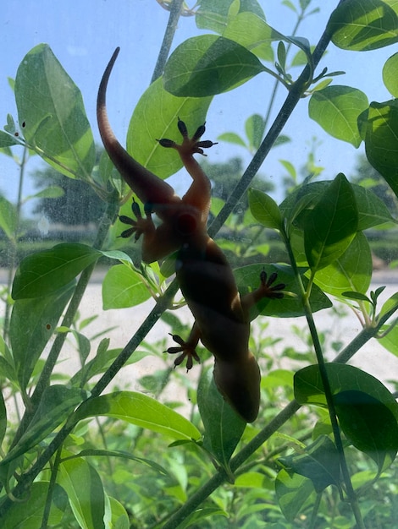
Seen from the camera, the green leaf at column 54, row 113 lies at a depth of 244 millimetres.
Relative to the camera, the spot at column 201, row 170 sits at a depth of 254 millimetres.
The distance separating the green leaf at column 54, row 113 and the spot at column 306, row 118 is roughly 84 millimetres.
